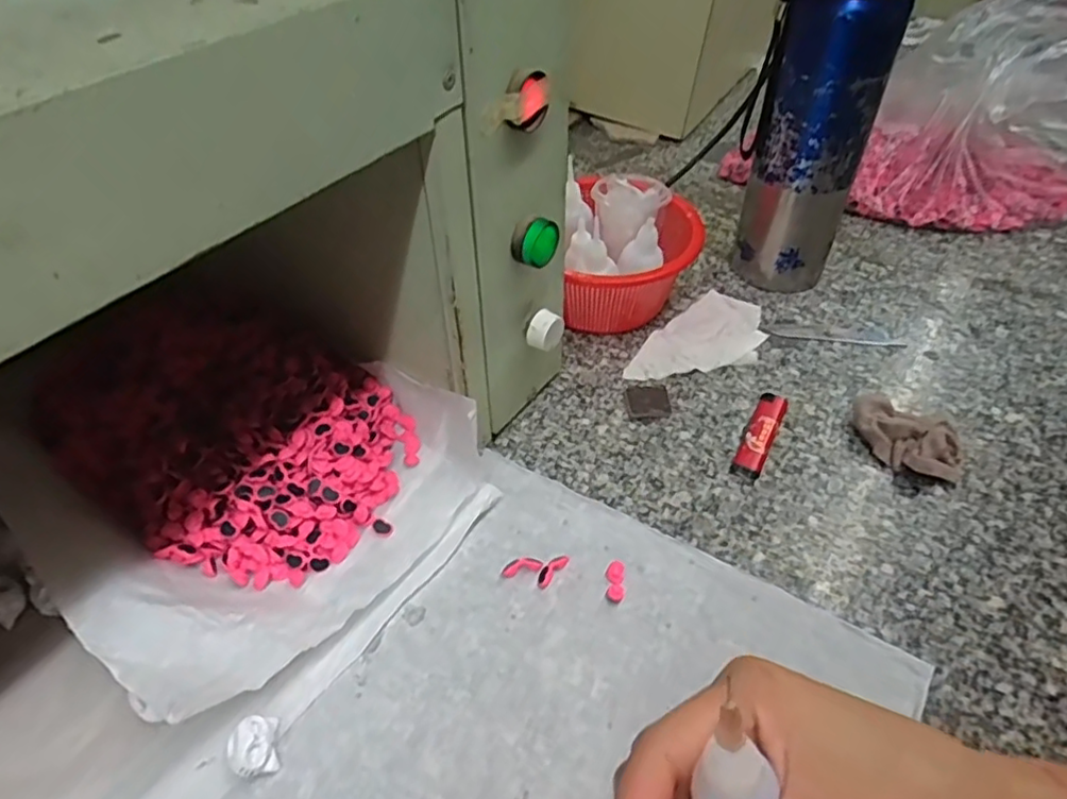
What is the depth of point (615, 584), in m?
0.388
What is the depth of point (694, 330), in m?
0.529
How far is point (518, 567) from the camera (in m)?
0.395
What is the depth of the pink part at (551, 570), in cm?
39.7
